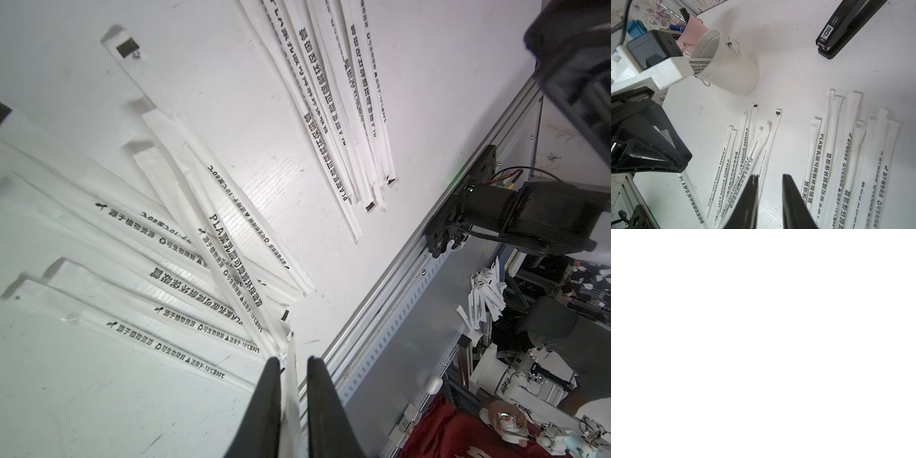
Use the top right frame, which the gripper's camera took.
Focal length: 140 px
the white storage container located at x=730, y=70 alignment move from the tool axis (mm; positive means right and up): [-73, 17]
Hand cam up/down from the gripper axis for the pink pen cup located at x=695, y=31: up
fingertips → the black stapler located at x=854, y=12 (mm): 244
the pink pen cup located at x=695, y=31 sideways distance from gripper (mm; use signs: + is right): -198
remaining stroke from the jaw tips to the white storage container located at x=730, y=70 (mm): 202
